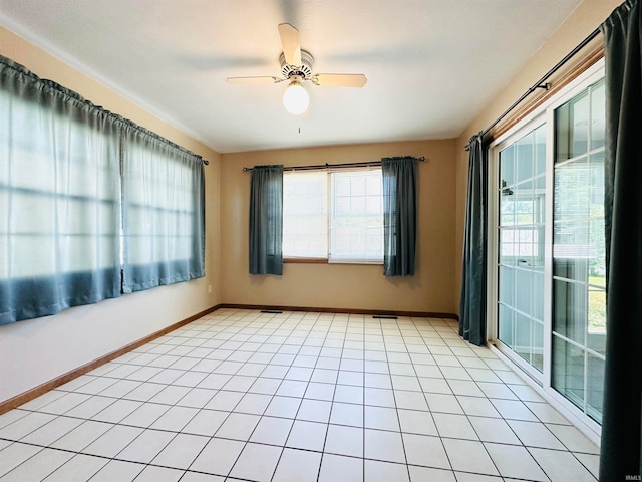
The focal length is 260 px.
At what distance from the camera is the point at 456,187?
3.70m

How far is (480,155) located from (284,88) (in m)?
2.13

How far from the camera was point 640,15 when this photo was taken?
1.09 m

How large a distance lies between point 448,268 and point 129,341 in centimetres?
400

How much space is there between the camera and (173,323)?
10.8 feet

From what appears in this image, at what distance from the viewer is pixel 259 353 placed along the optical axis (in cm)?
262

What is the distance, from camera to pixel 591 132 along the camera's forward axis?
5.12 feet

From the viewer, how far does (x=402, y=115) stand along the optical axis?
10.0 feet

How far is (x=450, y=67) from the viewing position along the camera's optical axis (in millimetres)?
2182

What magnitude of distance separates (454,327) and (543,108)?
8.35 ft

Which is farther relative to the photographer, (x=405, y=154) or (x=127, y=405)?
(x=405, y=154)

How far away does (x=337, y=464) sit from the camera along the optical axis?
4.35 ft

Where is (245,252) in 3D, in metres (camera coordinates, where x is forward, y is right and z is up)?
(4.35, -1.26, -0.19)

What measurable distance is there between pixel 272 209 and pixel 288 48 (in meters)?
2.62

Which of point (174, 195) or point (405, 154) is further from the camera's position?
point (405, 154)

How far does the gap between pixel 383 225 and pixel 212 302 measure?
2.94m

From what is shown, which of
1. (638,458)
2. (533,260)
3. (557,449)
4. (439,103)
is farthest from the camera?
(439,103)

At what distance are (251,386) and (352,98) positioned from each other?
2.78 m

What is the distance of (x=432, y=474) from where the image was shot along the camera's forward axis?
4.15 feet

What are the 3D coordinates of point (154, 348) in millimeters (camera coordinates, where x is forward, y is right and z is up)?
(2732, -1737, -1128)

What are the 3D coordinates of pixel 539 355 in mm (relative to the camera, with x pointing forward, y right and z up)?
(2088, 1744, -918)

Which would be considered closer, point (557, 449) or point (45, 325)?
point (557, 449)

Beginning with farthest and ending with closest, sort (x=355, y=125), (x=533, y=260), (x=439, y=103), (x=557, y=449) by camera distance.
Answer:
(x=355, y=125) → (x=439, y=103) → (x=533, y=260) → (x=557, y=449)
